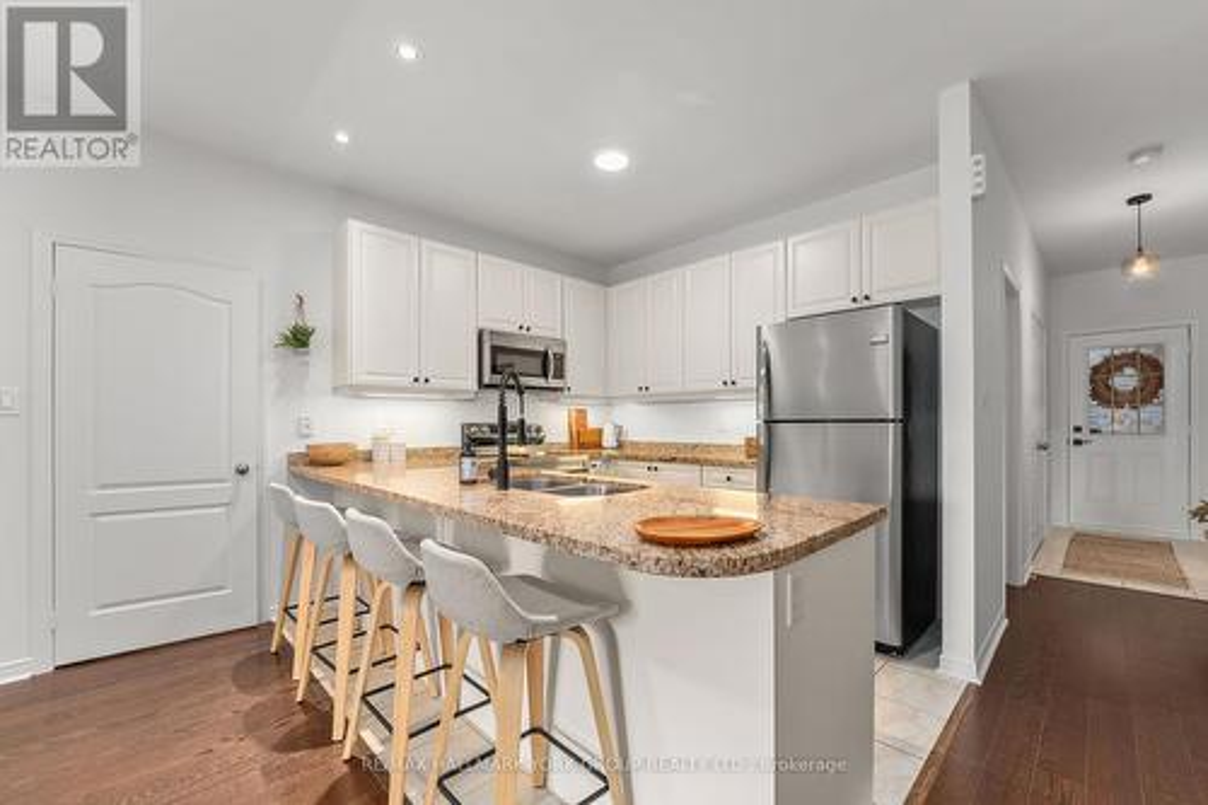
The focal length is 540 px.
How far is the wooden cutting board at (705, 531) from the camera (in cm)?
113.7
